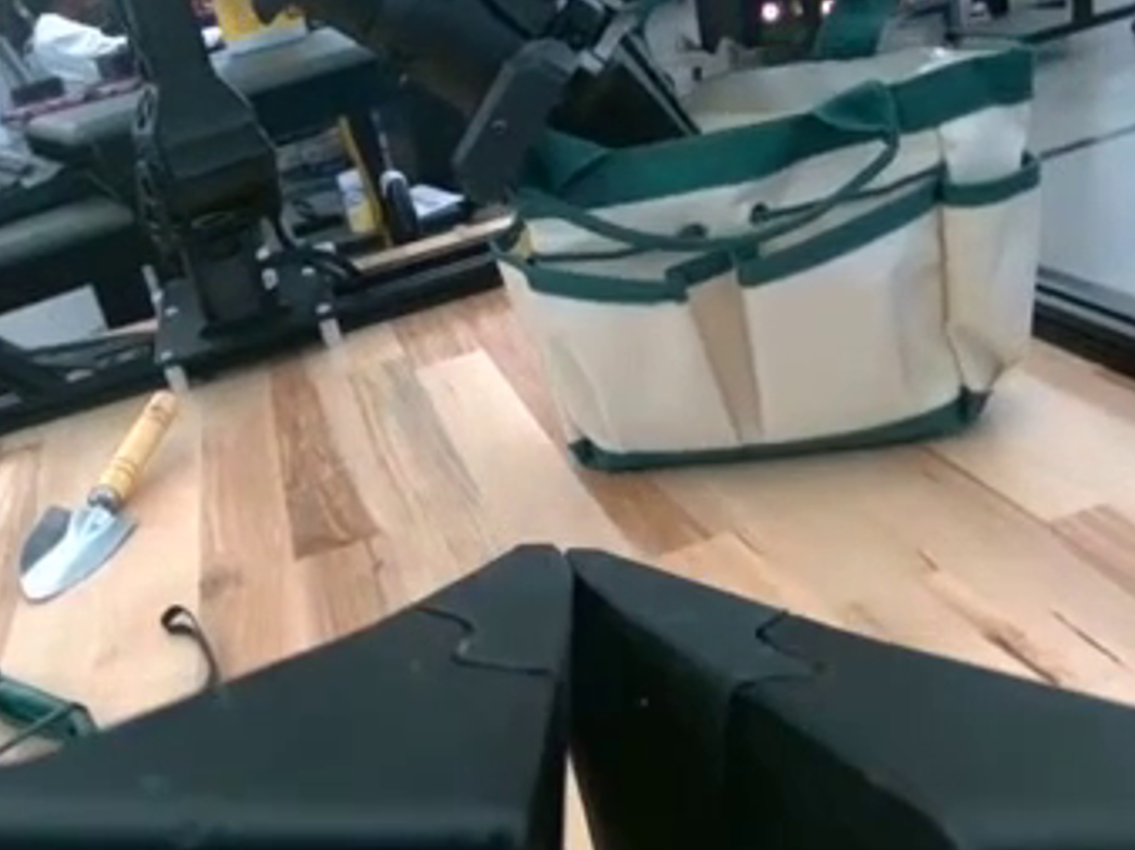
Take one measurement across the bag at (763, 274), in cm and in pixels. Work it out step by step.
True span ≈ 22.6 cm
Endpoints: (568, 429), (1029, 65)
Span in pixels = √((1029 - 568)² + (429 - 65)²) = 587 px
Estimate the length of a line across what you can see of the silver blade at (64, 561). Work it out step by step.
True span ≈ 5.7 cm
Endpoints: (29, 597), (112, 514)
Span in pixels = √((112 - 29)² + (597 - 514)²) = 117 px
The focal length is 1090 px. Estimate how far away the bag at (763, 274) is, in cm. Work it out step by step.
Distance from the camera = focal length · true span / span in pixels = 1090 · 22.6 / 587 = 42.0 cm
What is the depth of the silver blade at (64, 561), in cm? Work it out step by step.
Distance from the camera = focal length · true span / span in pixels = 1090 · 5.7 / 117 = 53.1 cm
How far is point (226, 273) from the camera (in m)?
0.731
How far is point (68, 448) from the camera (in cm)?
67.5
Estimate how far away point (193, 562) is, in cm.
50.3
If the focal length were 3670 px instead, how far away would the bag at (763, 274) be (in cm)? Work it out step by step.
Distance from the camera = focal length · true span / span in pixels = 3670 · 22.6 / 587 = 141.3 cm
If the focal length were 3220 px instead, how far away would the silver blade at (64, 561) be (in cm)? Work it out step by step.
Distance from the camera = focal length · true span / span in pixels = 3220 · 5.7 / 117 = 156.9 cm
